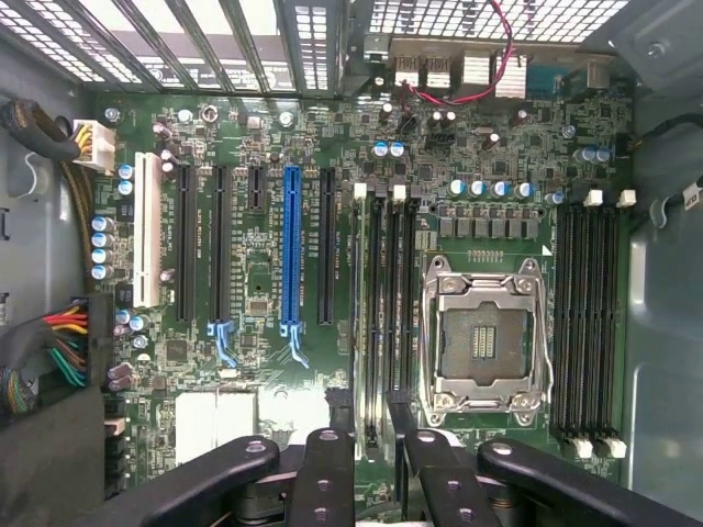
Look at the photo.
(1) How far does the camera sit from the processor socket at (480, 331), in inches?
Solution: 10.3
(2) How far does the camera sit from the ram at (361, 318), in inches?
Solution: 10.2
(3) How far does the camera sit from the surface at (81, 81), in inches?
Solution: 9.4
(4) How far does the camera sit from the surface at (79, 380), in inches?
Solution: 9.1
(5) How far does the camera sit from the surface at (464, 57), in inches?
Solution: 9.2
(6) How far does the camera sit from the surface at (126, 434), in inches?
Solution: 10.1
